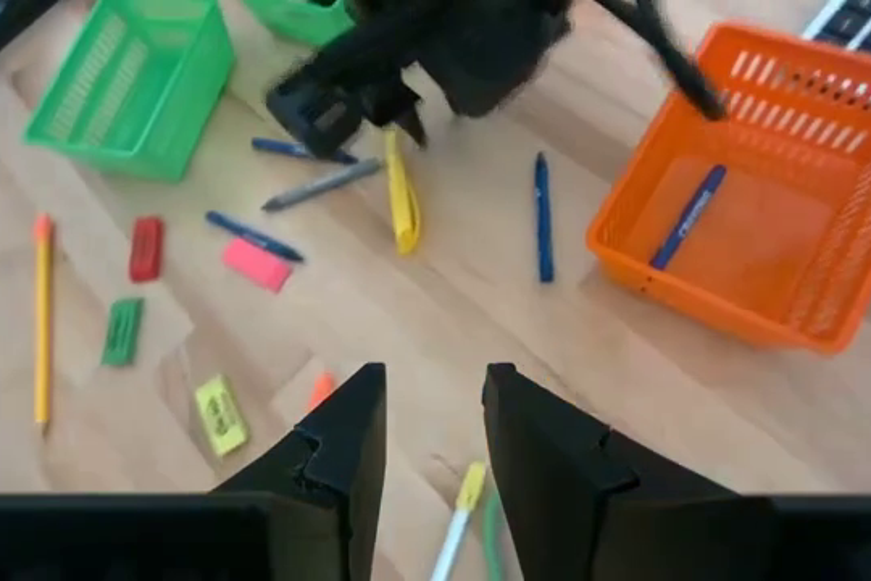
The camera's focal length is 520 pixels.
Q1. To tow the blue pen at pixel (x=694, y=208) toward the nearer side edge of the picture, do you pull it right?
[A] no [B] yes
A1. B

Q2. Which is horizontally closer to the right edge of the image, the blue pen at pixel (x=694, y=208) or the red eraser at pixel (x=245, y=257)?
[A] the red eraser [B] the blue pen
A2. B

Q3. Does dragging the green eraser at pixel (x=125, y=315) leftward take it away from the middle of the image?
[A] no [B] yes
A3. B

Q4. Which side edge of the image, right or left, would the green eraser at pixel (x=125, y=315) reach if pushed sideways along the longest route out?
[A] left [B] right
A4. B

